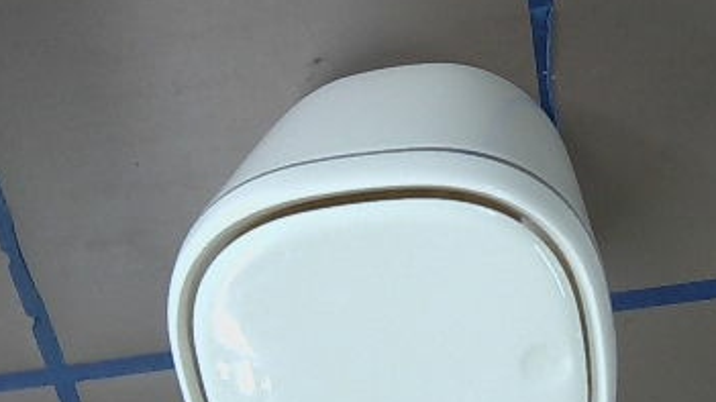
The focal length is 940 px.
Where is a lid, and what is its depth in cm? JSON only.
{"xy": [388, 343], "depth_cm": 27.3}
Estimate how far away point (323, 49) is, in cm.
37.8
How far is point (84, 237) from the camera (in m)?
0.412
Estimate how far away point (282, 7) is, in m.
0.371
